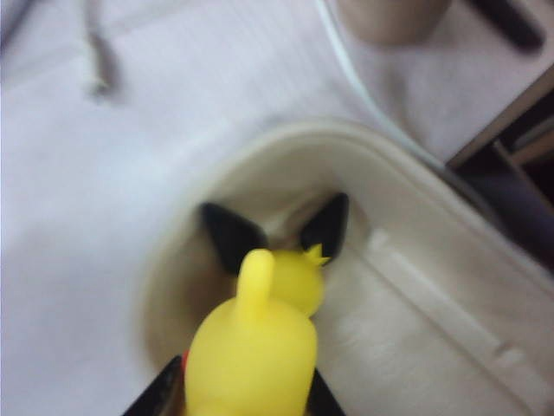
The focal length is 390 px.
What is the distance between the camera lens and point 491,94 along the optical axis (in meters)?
0.18

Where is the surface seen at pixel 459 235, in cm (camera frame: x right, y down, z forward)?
(5.9, 0.9, 13.1)

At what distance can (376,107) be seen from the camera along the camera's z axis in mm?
189

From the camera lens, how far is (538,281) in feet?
0.40

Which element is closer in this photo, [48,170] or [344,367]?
[344,367]

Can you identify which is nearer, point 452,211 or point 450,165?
point 452,211

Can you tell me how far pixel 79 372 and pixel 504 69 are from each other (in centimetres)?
24.1

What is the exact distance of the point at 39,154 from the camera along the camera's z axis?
20.2 cm

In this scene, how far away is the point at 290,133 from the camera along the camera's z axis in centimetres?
14.1

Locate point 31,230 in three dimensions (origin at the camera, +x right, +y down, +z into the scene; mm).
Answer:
(-123, 12, 195)

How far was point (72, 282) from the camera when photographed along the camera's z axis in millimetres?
187

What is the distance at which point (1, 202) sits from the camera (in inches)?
7.83

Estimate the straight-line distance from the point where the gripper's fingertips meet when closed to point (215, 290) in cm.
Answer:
6.1

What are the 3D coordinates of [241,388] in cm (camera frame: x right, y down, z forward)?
(-0.8, 3.5, 7.7)

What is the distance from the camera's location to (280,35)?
0.20m

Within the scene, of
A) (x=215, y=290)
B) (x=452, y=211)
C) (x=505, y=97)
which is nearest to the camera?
(x=452, y=211)

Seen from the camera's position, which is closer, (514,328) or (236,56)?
(514,328)

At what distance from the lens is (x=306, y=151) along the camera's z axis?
148 mm

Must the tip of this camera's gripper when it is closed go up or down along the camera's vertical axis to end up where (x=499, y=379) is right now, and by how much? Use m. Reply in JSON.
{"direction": "down", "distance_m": 0.032}

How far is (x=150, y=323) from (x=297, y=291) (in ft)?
0.17

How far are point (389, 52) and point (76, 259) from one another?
181 millimetres

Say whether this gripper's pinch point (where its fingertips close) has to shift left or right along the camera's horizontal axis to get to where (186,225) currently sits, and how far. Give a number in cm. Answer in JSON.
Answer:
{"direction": "left", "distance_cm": 2.5}

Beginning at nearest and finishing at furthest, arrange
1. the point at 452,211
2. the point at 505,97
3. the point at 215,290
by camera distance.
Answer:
1. the point at 452,211
2. the point at 215,290
3. the point at 505,97

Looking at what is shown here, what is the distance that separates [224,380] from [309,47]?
0.17 metres

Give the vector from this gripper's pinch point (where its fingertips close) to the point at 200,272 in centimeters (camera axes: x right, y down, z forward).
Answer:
(-2.2, -1.3, 5.2)

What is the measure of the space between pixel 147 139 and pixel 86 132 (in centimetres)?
3.3

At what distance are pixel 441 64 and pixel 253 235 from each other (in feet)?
0.41
